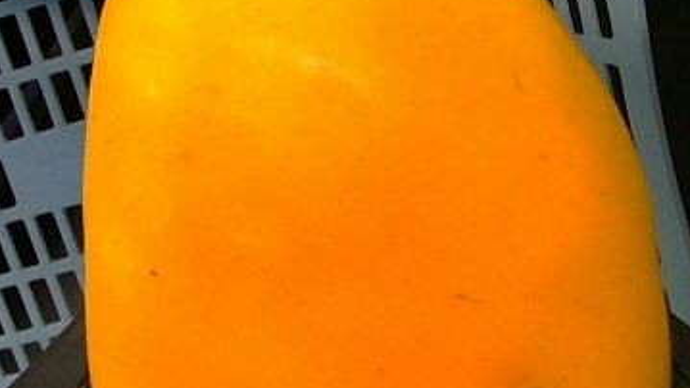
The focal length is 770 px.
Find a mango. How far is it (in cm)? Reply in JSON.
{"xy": [379, 227], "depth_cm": 6.6}
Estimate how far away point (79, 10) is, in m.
0.304
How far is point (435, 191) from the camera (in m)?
0.066
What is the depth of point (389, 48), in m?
0.067
